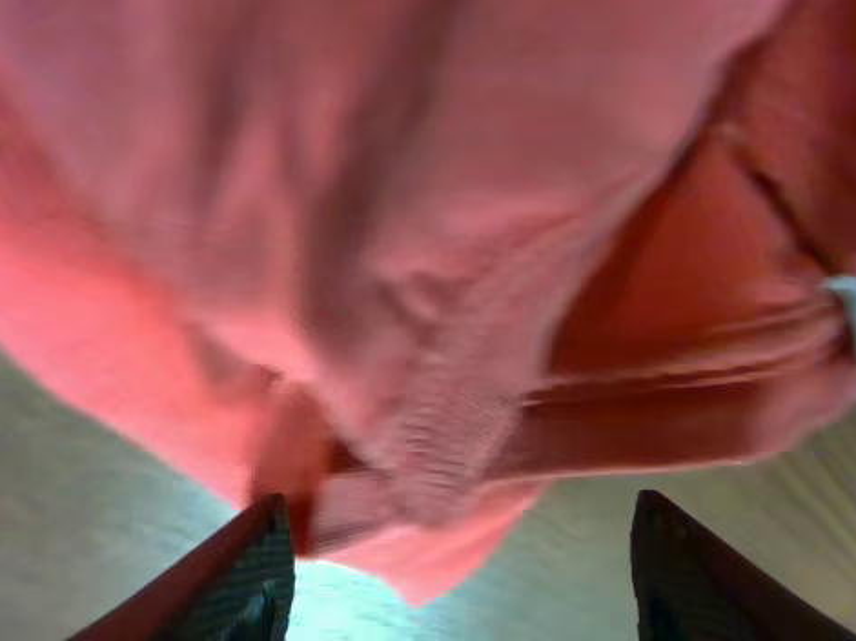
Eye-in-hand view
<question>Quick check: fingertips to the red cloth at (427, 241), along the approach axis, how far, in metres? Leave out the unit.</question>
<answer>0.022</answer>
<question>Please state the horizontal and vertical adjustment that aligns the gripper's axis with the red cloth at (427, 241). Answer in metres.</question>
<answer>left 0.005 and up 0.040</answer>
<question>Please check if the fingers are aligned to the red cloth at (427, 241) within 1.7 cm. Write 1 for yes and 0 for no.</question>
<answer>0</answer>
